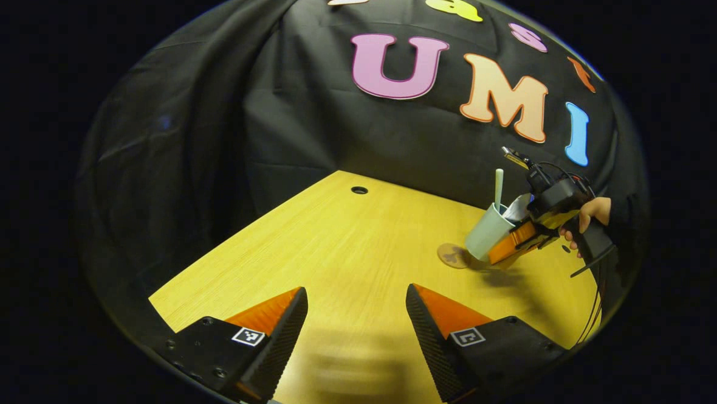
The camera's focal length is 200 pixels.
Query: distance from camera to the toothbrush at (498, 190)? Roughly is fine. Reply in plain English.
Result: From the viewpoint of this photo, the toothbrush at (498, 190) is 11in away.
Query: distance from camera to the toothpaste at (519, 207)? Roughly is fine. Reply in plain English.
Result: From the viewpoint of this photo, the toothpaste at (519, 207) is 10in away.
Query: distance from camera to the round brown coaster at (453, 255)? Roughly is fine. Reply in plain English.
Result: From the viewpoint of this photo, the round brown coaster at (453, 255) is 15in away.
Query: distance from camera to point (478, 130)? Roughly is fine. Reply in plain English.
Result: From the viewpoint of this photo, point (478, 130) is 20in away.
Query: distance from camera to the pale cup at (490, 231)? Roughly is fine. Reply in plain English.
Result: From the viewpoint of this photo, the pale cup at (490, 231) is 11in away.
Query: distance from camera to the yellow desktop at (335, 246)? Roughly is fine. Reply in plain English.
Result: From the viewpoint of this photo, the yellow desktop at (335, 246) is 14in away.
